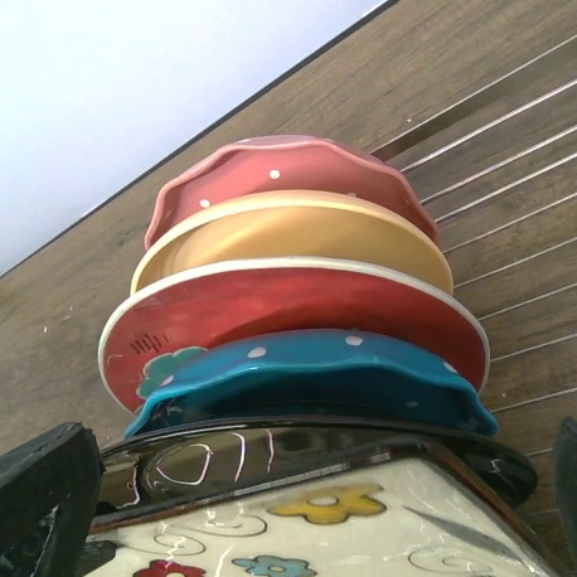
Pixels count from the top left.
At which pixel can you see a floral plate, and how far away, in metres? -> (333, 528), 0.187 meters
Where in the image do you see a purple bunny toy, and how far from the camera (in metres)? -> Not in the image.
